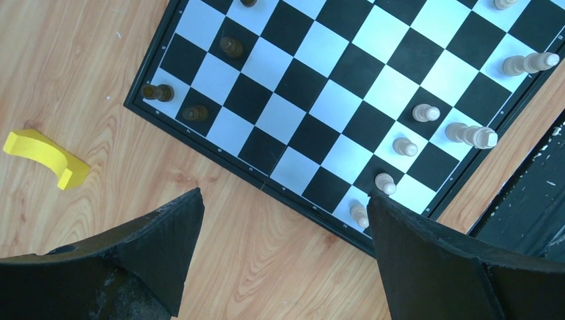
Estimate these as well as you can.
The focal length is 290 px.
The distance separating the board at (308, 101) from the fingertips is 136 mm.
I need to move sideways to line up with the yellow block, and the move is 273 mm left.
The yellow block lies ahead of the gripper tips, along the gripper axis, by 123 mm.
